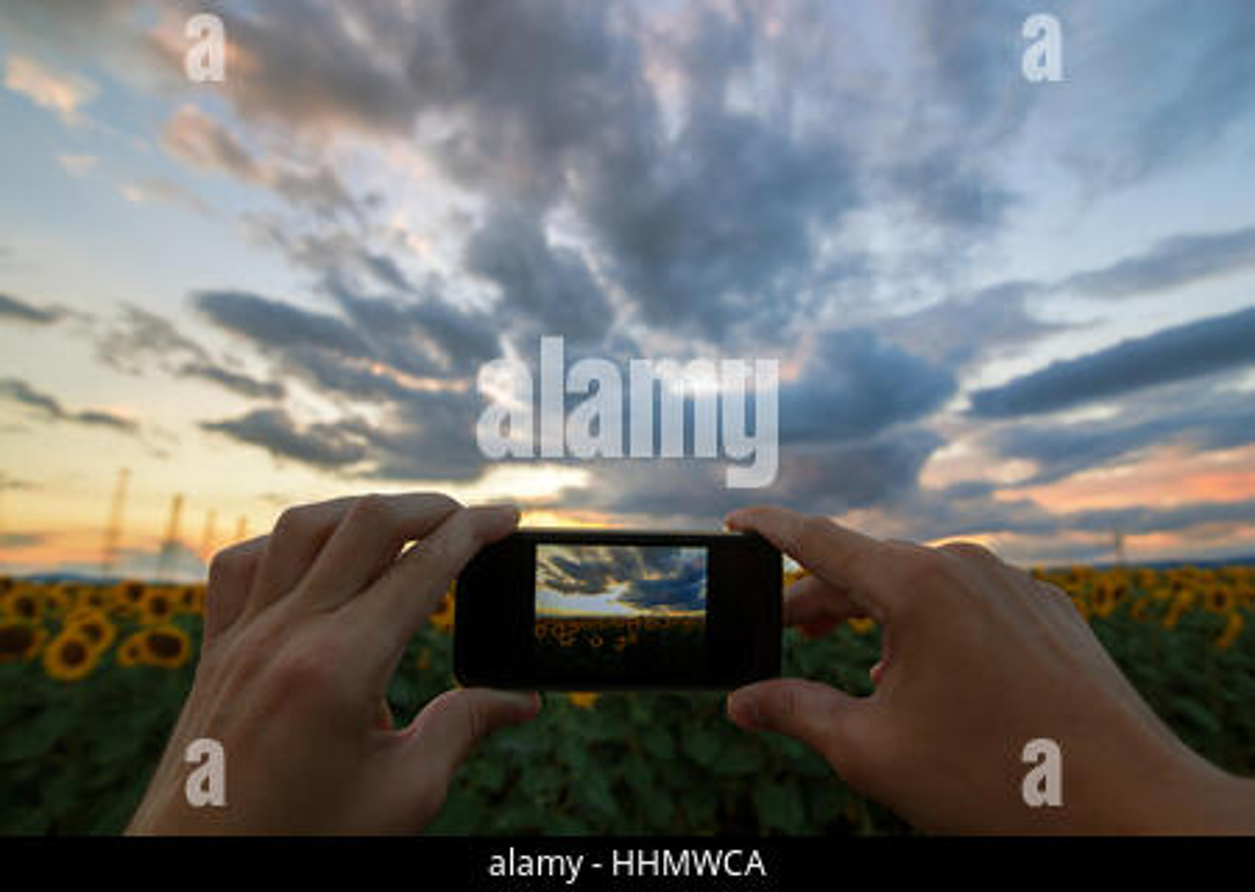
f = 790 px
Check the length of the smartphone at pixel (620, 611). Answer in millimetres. 122
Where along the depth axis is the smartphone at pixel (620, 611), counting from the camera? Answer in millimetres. 293
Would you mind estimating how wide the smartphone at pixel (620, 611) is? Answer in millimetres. 60
